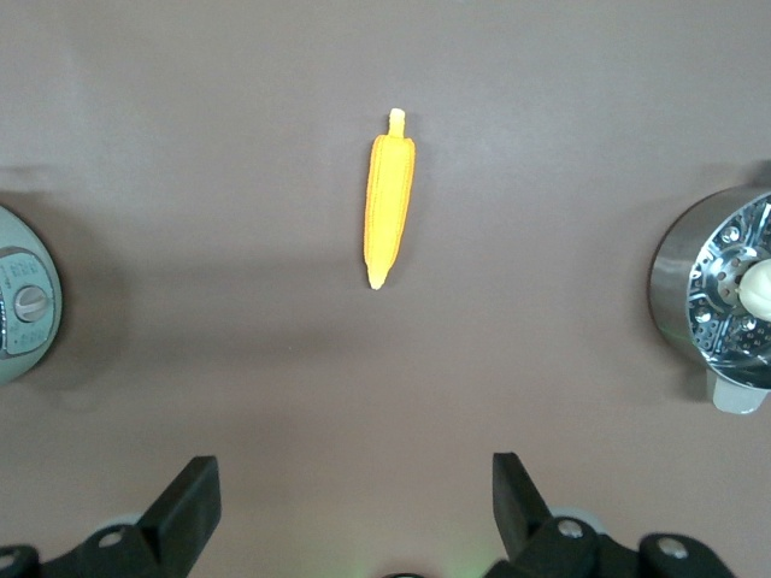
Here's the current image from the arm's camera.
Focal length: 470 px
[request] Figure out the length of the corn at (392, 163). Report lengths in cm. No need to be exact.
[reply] about 21 centimeters
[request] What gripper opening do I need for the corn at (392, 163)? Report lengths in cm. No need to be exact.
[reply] about 5 centimeters
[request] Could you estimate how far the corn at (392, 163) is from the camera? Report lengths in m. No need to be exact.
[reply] about 0.53 meters
